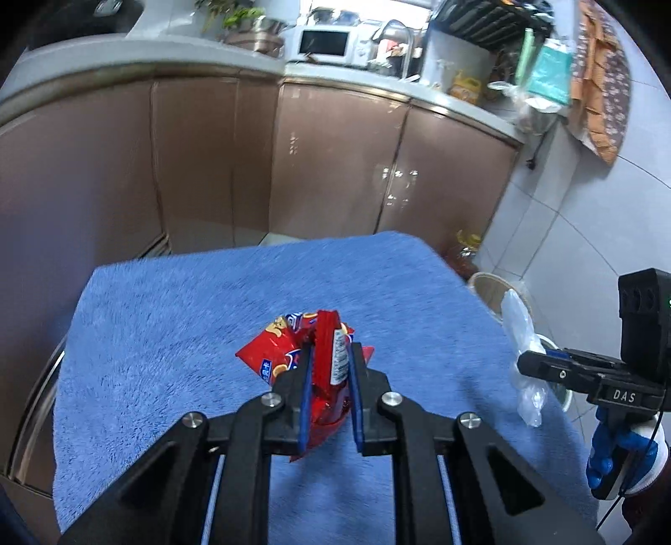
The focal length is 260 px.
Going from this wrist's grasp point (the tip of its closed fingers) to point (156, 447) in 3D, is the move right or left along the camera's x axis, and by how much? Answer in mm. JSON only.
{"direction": "left", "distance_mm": 49}

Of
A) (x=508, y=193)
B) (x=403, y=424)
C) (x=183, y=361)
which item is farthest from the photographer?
(x=508, y=193)

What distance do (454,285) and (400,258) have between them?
0.329ft

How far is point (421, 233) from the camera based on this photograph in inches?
38.60

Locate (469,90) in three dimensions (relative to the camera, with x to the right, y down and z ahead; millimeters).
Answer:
(694, -968, 888)

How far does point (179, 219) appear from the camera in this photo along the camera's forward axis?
1.536 feet

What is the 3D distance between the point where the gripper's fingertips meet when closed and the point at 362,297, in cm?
20.2

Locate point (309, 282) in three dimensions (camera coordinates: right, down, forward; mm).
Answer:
(-28, 0, 331)

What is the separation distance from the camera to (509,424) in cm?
20.7

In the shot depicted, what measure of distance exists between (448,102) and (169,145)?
2.691 feet

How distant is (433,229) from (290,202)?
584 mm

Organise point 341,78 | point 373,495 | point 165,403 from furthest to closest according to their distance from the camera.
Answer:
1. point 341,78
2. point 165,403
3. point 373,495

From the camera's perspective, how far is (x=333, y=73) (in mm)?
647

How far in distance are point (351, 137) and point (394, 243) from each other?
564 mm

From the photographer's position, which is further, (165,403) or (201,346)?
(201,346)

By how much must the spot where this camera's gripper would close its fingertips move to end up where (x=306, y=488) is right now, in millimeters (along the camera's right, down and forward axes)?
(-19, 127, 23)

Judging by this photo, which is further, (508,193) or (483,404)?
(508,193)

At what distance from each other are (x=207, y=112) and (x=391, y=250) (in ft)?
1.585

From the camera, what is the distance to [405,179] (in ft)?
2.813

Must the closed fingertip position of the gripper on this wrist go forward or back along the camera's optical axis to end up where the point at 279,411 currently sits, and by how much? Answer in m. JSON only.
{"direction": "back", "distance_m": 0.057}

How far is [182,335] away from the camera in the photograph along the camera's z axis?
237mm

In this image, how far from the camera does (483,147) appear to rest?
0.711 m

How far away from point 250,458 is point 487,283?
96.6 cm

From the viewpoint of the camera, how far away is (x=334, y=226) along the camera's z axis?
1.036 meters

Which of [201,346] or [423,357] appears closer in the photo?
[201,346]

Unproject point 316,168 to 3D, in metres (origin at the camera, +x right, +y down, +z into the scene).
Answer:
(-0.054, -0.420, 0.888)

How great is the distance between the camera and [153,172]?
344mm
